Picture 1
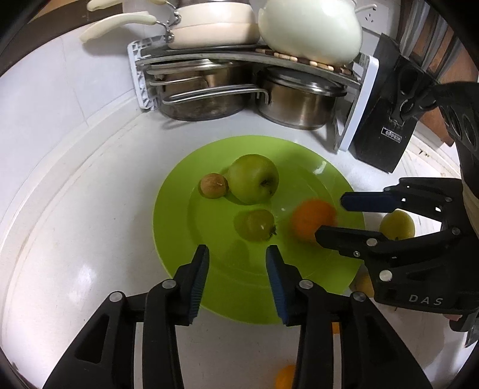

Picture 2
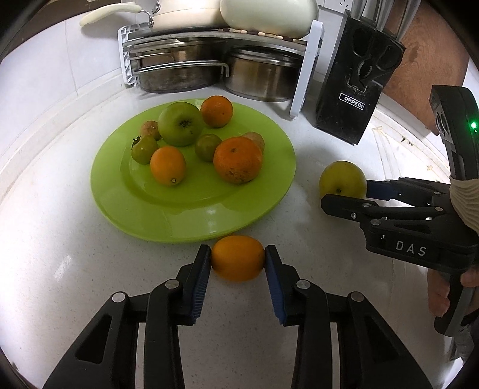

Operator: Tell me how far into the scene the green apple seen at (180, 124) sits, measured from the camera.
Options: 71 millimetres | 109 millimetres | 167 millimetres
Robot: 167 millimetres
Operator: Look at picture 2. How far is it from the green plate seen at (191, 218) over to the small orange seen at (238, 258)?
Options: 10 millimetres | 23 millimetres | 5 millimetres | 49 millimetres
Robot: 49 millimetres
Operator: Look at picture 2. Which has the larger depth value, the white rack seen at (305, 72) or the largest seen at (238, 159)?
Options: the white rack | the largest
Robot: the white rack
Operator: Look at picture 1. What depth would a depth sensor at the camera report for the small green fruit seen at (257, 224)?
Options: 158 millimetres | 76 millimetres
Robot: 158 millimetres
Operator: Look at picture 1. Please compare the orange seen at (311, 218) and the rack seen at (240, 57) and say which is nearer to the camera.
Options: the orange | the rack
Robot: the orange
